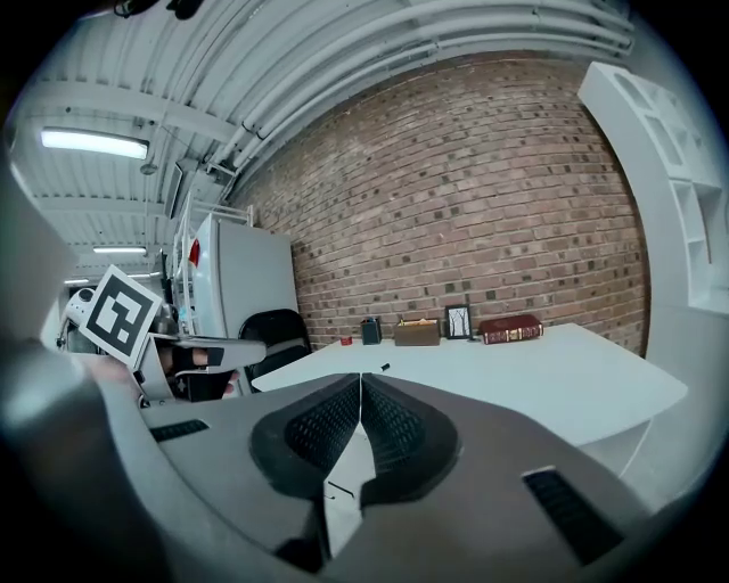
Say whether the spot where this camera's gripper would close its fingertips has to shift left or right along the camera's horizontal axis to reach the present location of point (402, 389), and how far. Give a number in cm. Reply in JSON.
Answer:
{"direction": "right", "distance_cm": 2.7}

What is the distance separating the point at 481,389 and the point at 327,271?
3.252 ft

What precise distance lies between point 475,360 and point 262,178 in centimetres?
224.6

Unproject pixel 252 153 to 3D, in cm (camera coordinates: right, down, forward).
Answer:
(-109.9, -131.6, 124.6)

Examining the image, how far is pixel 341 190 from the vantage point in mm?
1018

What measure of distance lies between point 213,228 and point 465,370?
1217 millimetres

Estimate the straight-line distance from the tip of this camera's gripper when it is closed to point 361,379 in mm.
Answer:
9

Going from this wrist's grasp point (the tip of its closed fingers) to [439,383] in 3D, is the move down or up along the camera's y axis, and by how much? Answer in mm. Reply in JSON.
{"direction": "down", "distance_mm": 203}

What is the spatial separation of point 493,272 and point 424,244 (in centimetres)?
34.8

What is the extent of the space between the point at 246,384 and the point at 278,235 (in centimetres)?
91.9

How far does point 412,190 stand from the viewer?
31.93 inches

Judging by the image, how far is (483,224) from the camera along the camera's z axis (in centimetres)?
66.8

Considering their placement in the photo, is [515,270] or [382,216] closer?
[515,270]

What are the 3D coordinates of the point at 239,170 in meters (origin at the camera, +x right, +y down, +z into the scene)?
(-1.353, -1.273, 1.403)

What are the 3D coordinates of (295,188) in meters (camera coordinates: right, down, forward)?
(-0.561, -0.804, 1.226)

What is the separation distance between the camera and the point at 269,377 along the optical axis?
22.69 inches

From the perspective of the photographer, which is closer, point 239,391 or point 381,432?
point 381,432

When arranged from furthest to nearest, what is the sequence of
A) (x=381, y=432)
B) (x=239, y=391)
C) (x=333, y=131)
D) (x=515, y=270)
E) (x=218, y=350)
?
(x=333, y=131), (x=239, y=391), (x=515, y=270), (x=218, y=350), (x=381, y=432)

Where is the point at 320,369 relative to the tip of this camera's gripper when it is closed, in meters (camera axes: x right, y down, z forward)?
(-0.166, 0.264, 0.518)

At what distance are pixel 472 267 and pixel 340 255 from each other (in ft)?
2.39

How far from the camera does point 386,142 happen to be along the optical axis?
2.795ft

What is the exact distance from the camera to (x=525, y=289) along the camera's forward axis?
0.59 m

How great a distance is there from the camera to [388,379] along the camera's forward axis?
0.317ft

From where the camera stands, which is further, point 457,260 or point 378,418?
point 457,260

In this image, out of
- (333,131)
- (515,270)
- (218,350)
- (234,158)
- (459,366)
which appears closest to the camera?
(218,350)

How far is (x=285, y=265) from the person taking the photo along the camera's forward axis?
1088 millimetres

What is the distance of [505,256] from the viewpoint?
633mm
